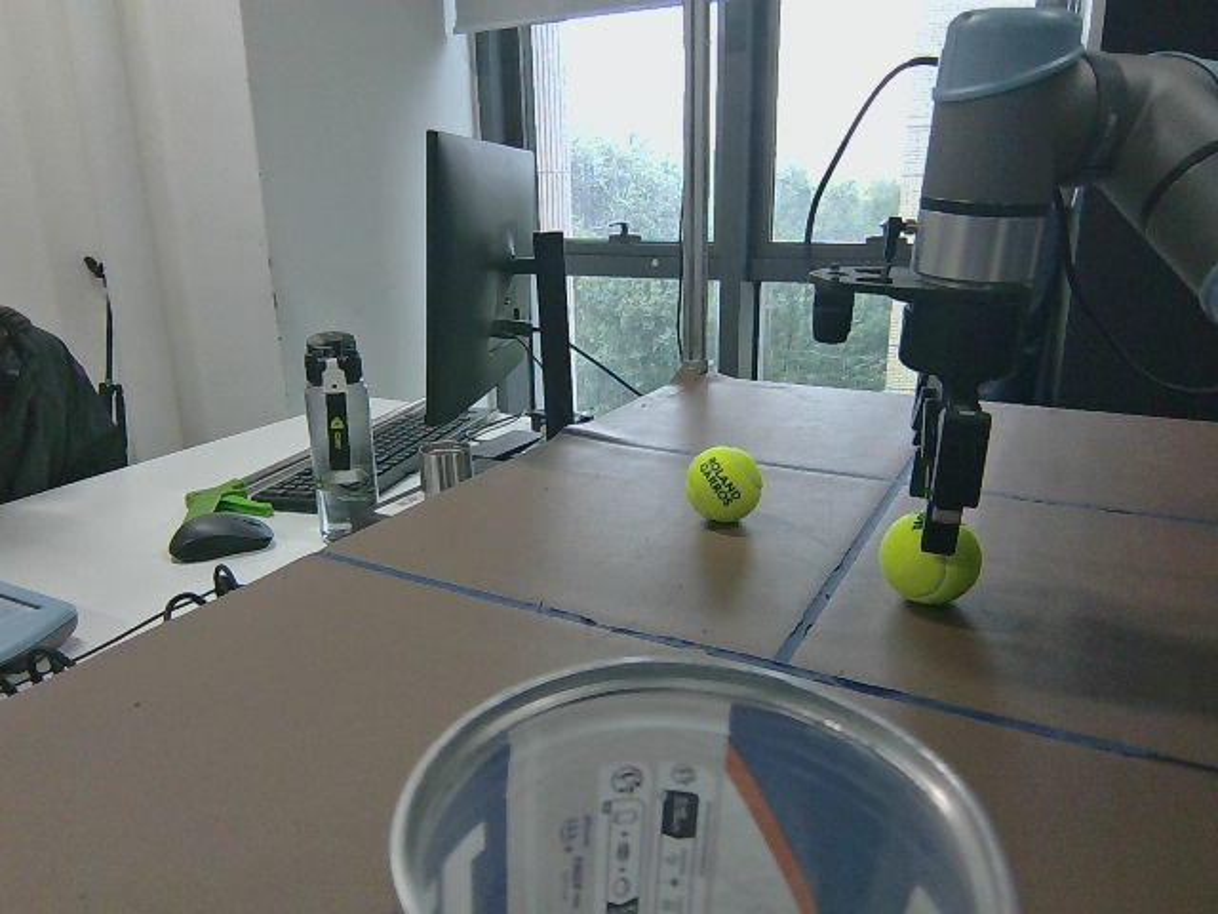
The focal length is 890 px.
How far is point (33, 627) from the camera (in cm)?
76.3
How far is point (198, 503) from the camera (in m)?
1.092
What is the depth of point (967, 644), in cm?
57.5
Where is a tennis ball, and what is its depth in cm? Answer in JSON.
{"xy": [726, 484], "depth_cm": 76.1}
